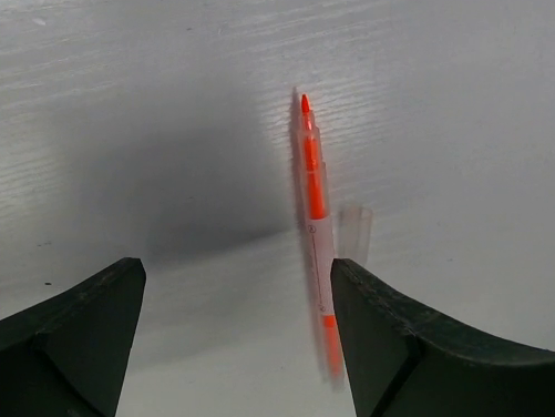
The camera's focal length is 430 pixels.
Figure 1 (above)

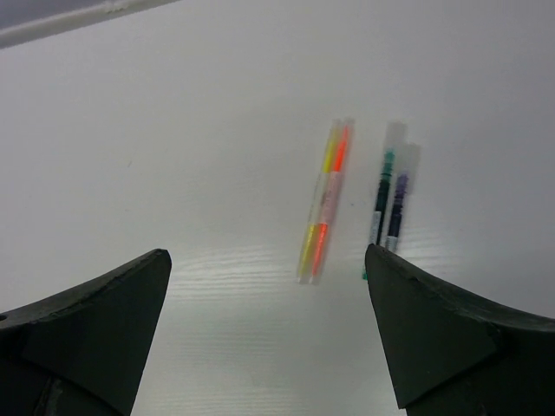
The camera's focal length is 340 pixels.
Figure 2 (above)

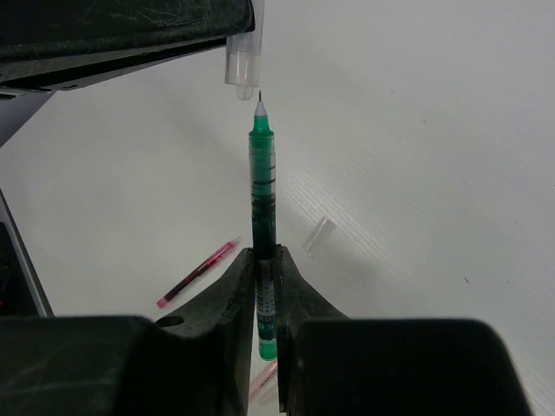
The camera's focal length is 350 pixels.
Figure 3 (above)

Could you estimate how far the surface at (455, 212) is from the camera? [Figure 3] Around 32.2 centimetres
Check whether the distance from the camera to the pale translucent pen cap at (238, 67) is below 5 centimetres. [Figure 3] No
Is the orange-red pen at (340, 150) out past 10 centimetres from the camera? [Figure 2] Yes
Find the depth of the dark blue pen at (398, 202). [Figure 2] Around 28.9 centimetres
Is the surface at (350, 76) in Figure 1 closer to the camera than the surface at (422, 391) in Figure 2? No
